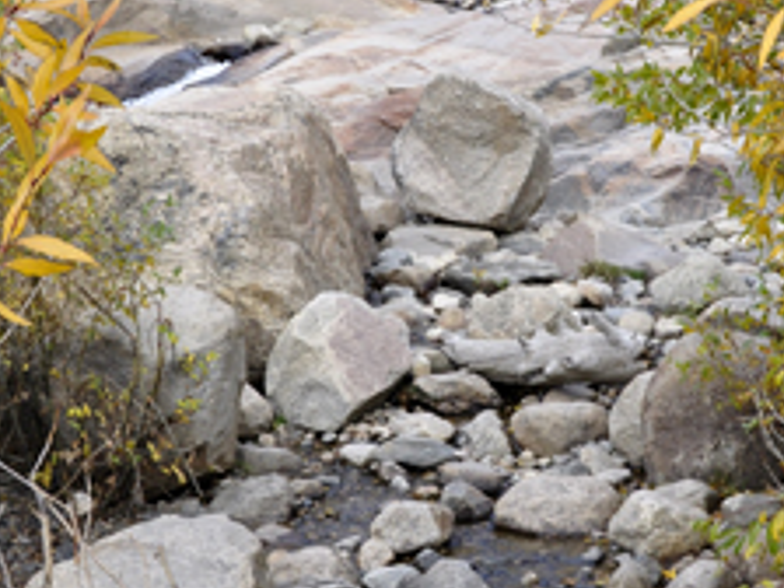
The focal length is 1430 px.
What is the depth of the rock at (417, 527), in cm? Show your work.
Endpoints: (369, 526), (453, 526)
Actual span ~ 38.1 cm
Apparent span = 453 - 369 = 84 px
Depth = focal length * actual span / apparent span = 1430 * 38.1 / 84 = 648.6 cm
